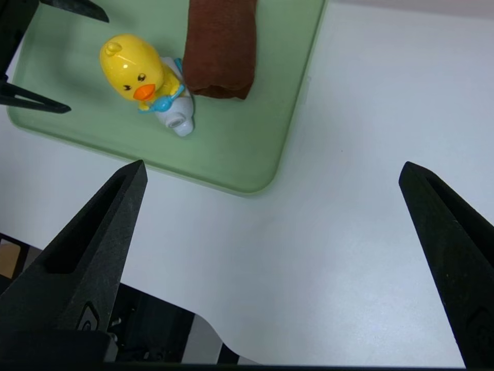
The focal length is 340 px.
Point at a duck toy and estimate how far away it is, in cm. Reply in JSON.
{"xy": [143, 75], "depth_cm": 29.4}
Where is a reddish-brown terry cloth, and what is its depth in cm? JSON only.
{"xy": [221, 41], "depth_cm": 31.7}
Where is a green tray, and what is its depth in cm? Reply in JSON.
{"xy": [225, 156], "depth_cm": 37.5}
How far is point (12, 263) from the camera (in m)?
0.587
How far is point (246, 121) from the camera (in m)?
0.372
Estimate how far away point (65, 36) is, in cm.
44.5
